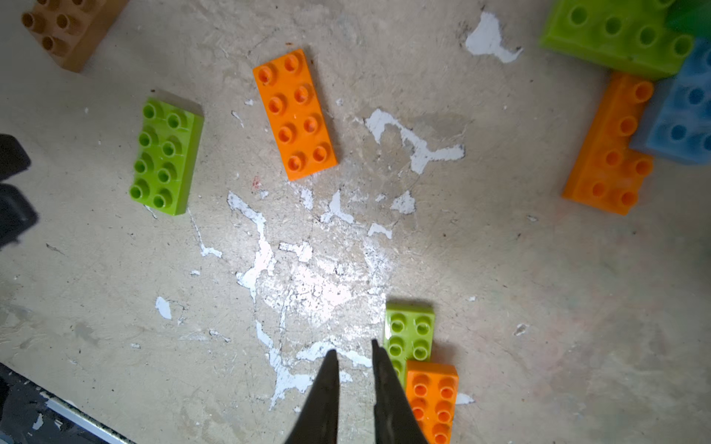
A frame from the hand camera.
<question>Along the approach direction, how far is the started pinwheel @ [410, 333] past the fingertips (m)?</question>
<answer>0.054 metres</answer>
<question>To grab the started pinwheel @ [410, 333], do I steer left or right?</question>
<answer>right</answer>
